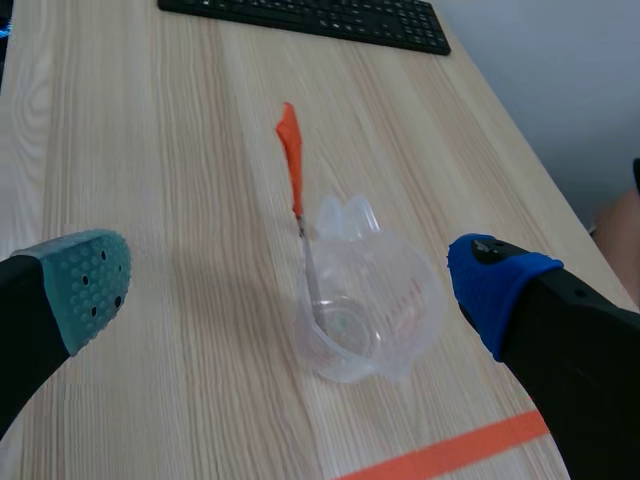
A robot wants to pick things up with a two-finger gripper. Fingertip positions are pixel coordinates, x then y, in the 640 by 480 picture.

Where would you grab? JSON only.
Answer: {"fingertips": [[243, 131], [327, 170]]}

